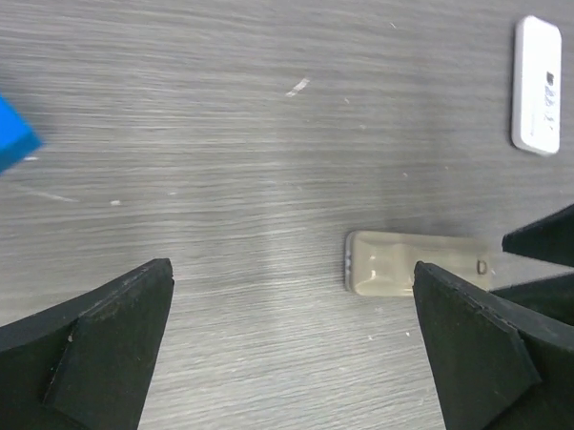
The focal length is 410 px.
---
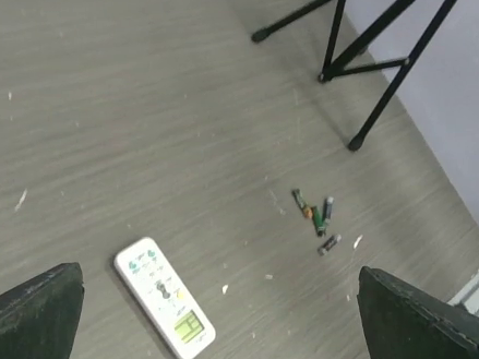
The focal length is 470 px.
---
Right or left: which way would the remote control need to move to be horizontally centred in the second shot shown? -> Right.
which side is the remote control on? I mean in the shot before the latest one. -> Right.
